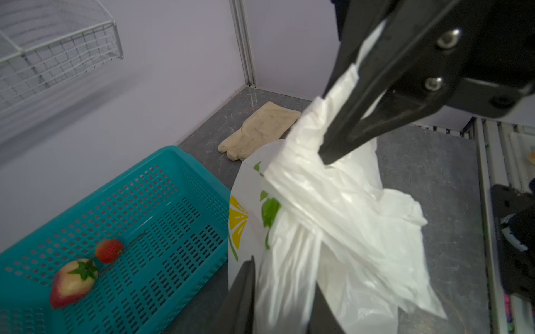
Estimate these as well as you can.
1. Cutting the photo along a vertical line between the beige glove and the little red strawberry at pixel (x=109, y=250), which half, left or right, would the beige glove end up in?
right
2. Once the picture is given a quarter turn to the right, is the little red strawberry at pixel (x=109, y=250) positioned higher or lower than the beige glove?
higher
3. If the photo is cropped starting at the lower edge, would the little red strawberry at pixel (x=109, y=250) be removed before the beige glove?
yes
